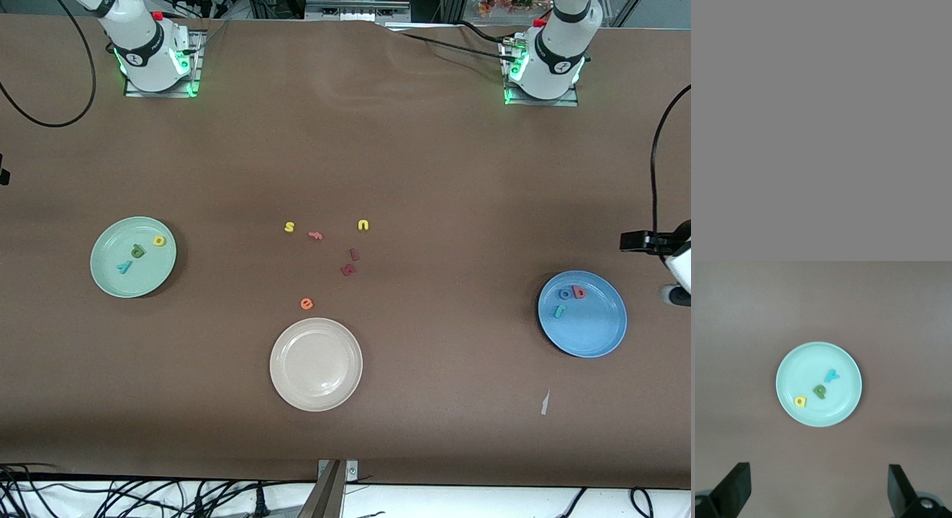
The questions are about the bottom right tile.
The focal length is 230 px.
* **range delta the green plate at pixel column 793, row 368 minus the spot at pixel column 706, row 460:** -8.5 cm.
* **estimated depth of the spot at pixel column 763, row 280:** 53.1 cm.
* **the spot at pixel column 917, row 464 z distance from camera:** 57.9 cm.
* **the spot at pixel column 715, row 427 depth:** 61.9 cm.
